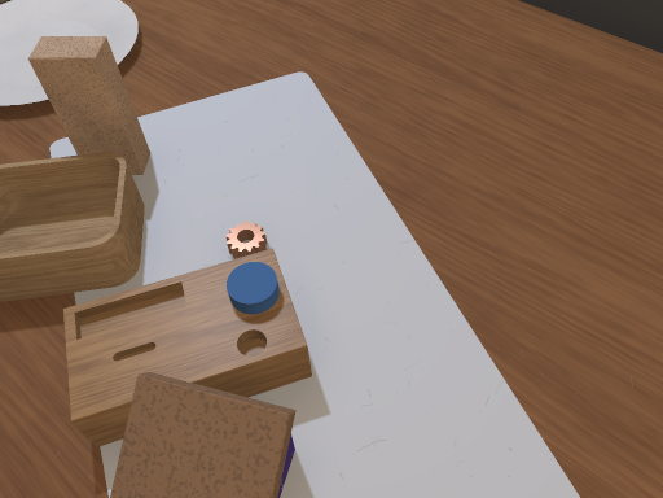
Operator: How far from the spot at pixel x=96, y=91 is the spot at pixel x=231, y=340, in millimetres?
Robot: approximately 269 millimetres
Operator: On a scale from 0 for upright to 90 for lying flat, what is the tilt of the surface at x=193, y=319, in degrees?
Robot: approximately 90°
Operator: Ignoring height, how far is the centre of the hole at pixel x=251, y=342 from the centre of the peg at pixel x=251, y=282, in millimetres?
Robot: approximately 44 millimetres
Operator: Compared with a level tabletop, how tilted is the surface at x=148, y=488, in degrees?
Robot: approximately 33°
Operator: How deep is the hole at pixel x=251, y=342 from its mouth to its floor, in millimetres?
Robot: approximately 13 millimetres
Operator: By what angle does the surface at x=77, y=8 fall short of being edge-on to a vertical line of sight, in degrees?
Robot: approximately 75°
